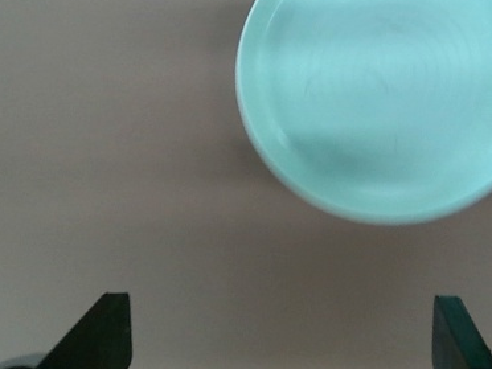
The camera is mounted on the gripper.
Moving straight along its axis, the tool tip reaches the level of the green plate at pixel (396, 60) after 14.3 cm.
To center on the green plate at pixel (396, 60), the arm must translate right.
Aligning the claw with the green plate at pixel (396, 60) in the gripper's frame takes 5.7 cm to the right and 8.1 cm up.
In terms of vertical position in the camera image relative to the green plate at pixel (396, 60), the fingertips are further down.
